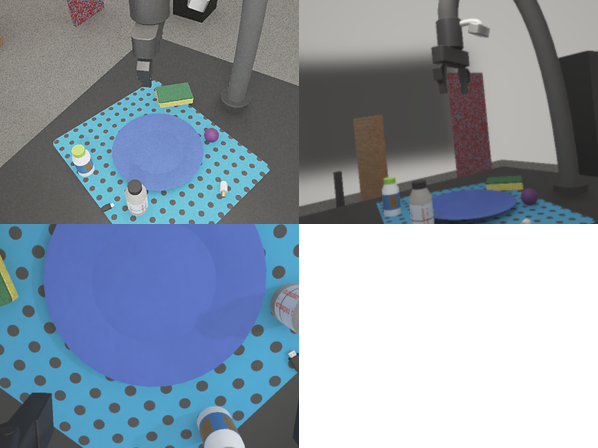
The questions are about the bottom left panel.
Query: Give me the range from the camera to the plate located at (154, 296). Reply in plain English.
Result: Looks like 16.5 in.
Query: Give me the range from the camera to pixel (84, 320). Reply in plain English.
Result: Looks like 16.5 in.
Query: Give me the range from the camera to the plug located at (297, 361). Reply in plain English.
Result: Looks like 17.5 in.
